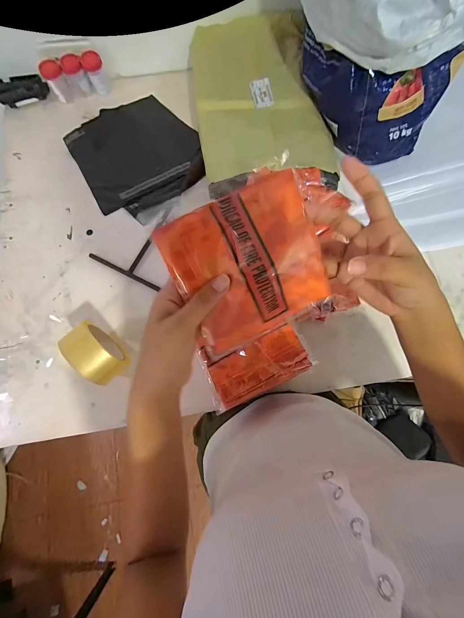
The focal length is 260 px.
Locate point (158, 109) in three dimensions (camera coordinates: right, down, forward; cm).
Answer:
(-17.2, -46.9, 62.0)

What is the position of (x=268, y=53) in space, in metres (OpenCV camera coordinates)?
(0.078, -0.549, 0.566)

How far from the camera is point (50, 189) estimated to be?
0.57 meters

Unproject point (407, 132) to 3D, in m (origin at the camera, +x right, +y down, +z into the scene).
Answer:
(0.339, -0.342, 0.510)

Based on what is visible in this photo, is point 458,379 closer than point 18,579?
Yes

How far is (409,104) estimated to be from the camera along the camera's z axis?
0.47m

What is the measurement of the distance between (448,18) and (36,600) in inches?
78.89

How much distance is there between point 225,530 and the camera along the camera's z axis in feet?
0.62

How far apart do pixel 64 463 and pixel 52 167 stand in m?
1.28

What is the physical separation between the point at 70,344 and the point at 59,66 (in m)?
0.63

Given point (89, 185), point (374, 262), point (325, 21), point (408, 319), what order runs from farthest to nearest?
point (89, 185) → point (325, 21) → point (408, 319) → point (374, 262)

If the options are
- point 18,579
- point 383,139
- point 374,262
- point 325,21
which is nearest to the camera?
point 374,262

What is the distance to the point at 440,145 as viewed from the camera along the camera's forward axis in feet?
2.88

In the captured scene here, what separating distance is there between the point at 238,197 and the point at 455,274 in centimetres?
54.4

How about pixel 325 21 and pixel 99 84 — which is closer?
pixel 325 21

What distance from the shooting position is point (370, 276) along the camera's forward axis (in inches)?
8.14

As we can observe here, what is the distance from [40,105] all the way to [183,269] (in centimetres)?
73.5

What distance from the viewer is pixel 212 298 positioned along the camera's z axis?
0.22 m

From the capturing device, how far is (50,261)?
0.53 m

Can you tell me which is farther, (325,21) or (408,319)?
(325,21)

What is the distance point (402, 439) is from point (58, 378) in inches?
37.55

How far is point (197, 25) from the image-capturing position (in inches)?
22.63

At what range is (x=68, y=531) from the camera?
3.827 feet
